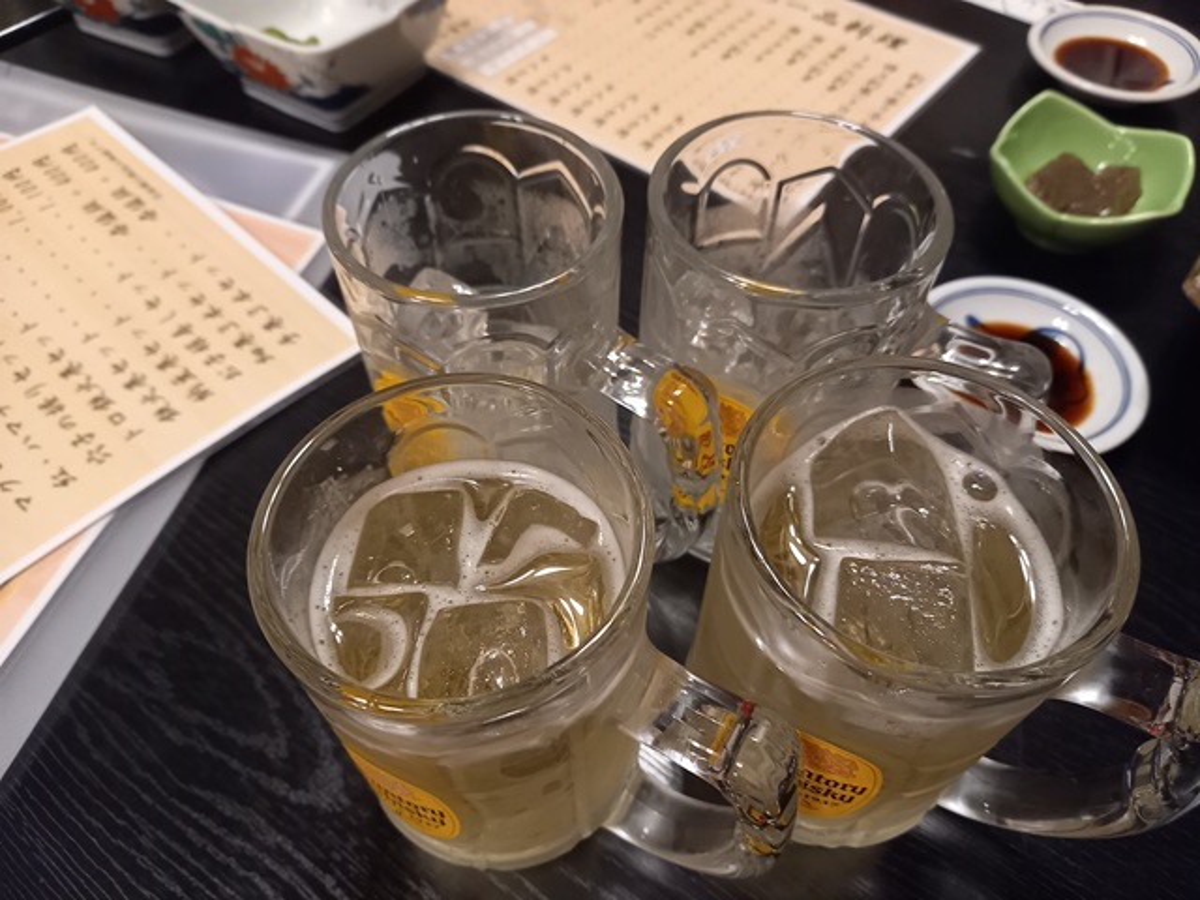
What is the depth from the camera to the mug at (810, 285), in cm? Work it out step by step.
Edge pixels: (648, 346), (1029, 346)
Actual size across the view ≈ 11.9 cm
Size in pixels = 1029 - 648 = 381 px
Focal length ≈ 870 px
Distance = focal length * actual size / size in pixels = 870 * 11.9 / 381 = 27.2 cm
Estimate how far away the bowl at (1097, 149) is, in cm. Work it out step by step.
Edge pixels: (989, 168), (1195, 168)
Actual size across the view ≈ 9.3 cm
Size in pixels = 1195 - 989 = 206 px
Distance = focal length * actual size / size in pixels = 870 * 9.3 / 206 = 39.3 cm
